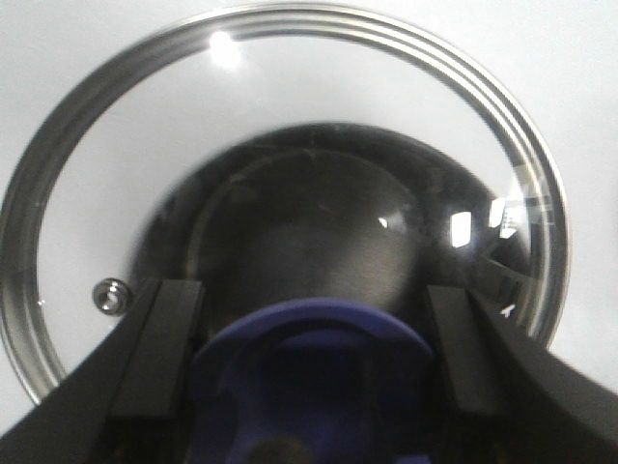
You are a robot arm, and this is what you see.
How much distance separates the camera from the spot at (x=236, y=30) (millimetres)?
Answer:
approximately 222 millimetres
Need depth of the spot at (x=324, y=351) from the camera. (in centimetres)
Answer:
approximately 10.3 centimetres
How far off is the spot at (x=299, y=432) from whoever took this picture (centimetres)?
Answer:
approximately 10.2 centimetres
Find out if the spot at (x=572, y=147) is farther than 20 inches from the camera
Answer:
nope
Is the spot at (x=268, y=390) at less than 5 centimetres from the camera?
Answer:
nope
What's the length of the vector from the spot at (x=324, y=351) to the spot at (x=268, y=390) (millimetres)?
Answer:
approximately 15 millimetres
